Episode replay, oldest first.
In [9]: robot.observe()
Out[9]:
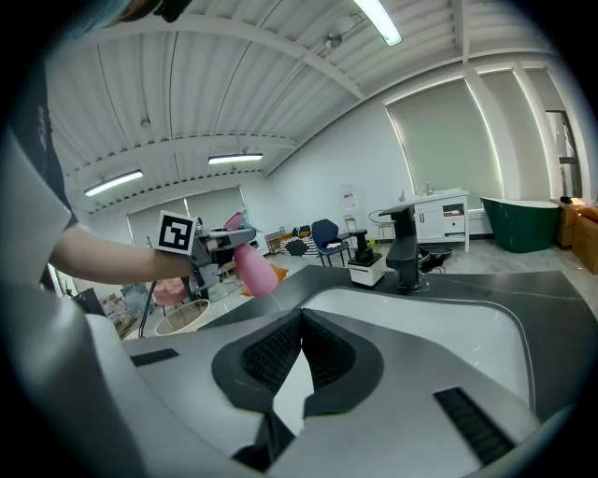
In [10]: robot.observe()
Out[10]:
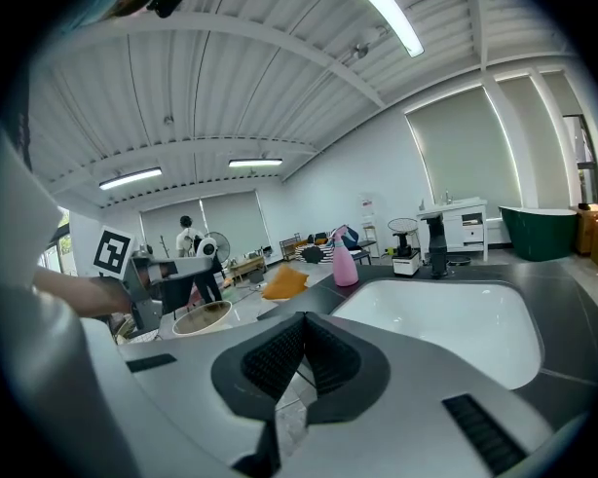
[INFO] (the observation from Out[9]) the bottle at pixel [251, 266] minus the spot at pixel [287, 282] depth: -23 centimeters
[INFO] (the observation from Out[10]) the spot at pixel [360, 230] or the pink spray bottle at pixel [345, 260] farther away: the spot at pixel [360, 230]
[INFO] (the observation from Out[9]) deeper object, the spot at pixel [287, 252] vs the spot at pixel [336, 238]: the spot at pixel [287, 252]
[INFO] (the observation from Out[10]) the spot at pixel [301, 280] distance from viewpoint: 183 centimeters
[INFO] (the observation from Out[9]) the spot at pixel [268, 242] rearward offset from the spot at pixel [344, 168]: 207 centimeters
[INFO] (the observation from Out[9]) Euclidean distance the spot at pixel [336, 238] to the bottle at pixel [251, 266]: 202 centimeters
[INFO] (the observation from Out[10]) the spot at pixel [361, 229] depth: 320 centimeters
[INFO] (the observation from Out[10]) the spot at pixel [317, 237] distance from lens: 445 centimeters
